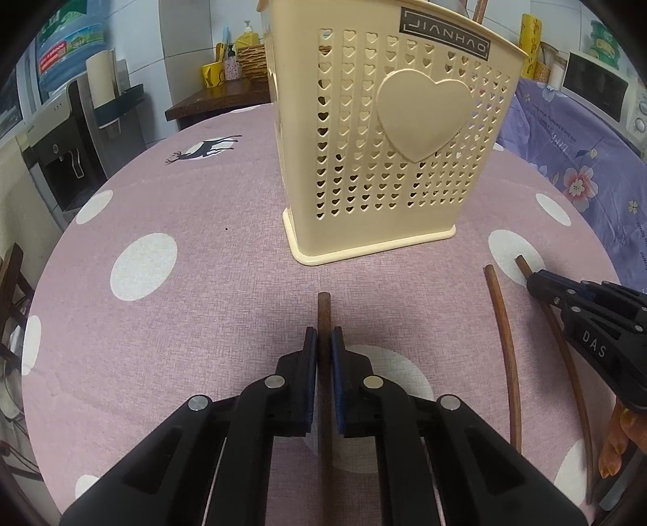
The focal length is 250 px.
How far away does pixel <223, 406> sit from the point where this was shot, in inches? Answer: Pixel <223, 406> sits about 2.6 inches away.
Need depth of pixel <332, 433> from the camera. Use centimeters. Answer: It's about 9.9 centimeters away.
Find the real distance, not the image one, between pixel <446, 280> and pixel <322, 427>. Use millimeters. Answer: Close to 120 millimeters.
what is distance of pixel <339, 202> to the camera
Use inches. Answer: That's 5.1 inches.
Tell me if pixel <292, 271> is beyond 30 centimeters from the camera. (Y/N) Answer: N
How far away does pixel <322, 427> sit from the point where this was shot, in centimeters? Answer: 10.1 centimeters from the camera.
